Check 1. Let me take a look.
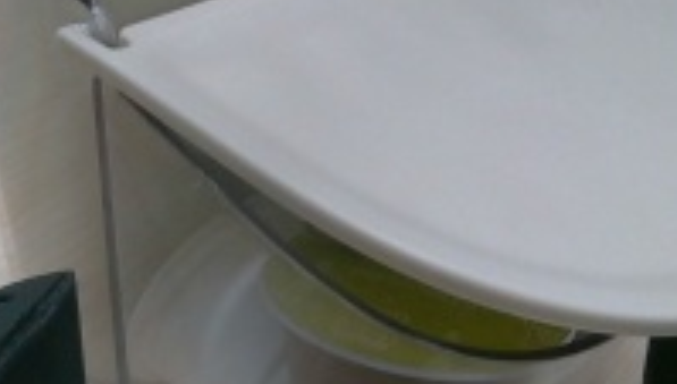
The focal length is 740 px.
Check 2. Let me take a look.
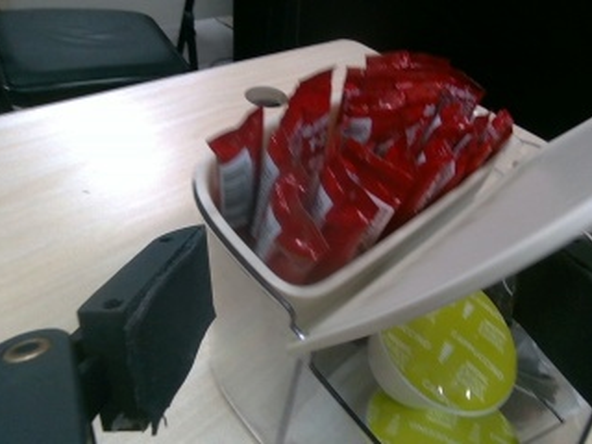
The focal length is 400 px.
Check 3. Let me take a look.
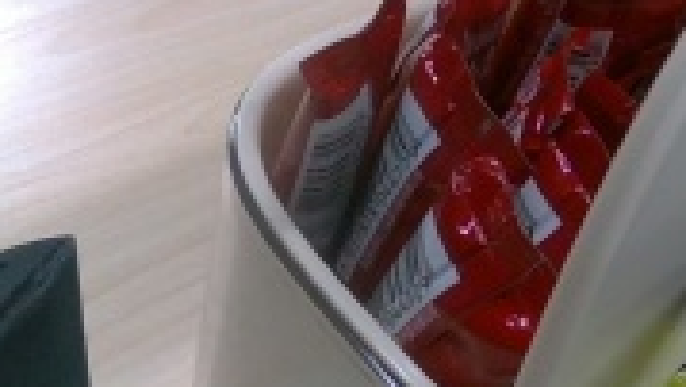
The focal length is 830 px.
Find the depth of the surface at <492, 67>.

169 mm

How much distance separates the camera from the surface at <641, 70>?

148 mm

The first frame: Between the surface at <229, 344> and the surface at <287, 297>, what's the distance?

38 mm

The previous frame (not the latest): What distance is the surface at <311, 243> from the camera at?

109 mm

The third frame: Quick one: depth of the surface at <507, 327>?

99 mm

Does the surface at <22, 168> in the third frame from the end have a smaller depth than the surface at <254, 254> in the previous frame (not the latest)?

no

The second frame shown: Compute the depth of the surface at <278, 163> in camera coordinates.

129 mm

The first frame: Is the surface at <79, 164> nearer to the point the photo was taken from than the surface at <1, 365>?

no

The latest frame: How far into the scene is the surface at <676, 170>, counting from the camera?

64 mm

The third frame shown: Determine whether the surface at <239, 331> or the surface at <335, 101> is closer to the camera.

the surface at <335, 101>

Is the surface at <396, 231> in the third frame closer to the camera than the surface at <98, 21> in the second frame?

yes

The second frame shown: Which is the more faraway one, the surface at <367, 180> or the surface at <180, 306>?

the surface at <367, 180>

